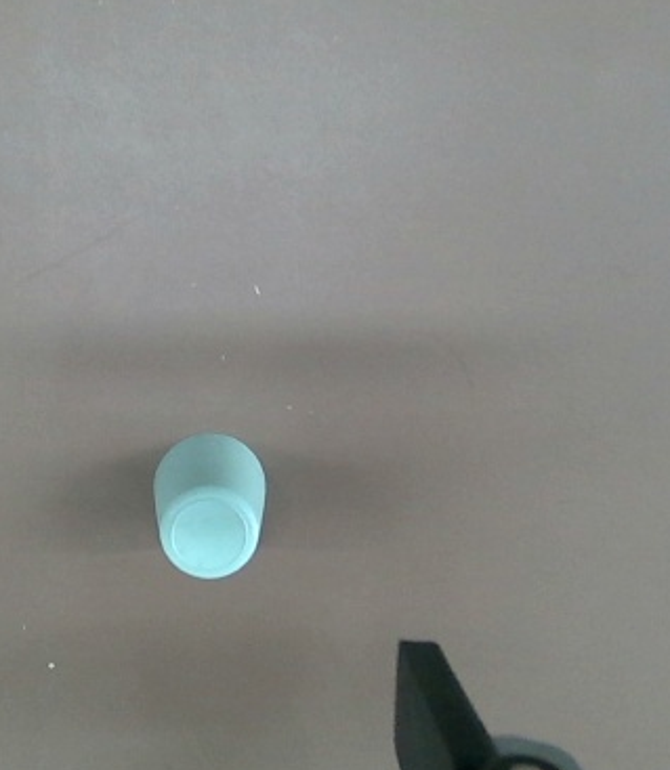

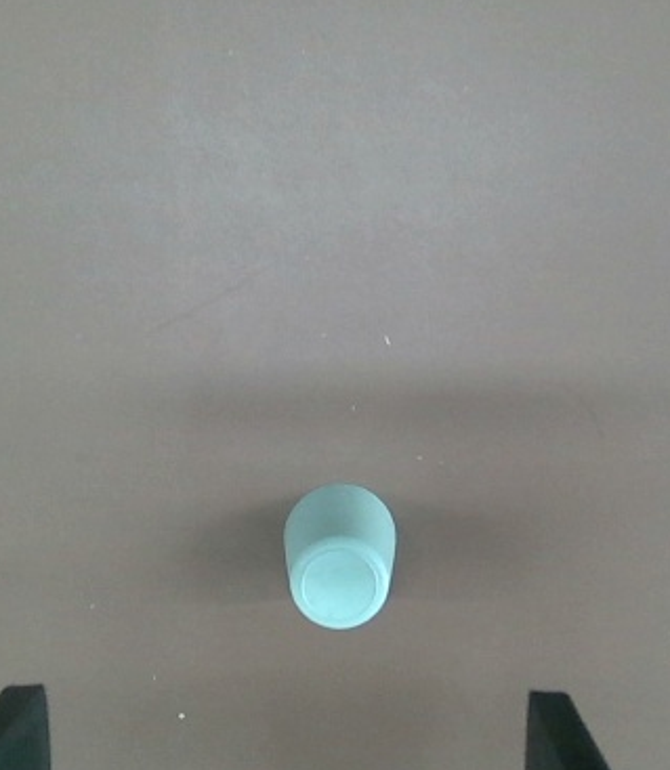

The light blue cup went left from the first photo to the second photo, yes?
no
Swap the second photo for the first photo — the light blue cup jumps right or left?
left
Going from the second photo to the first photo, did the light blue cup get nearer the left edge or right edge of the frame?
left edge
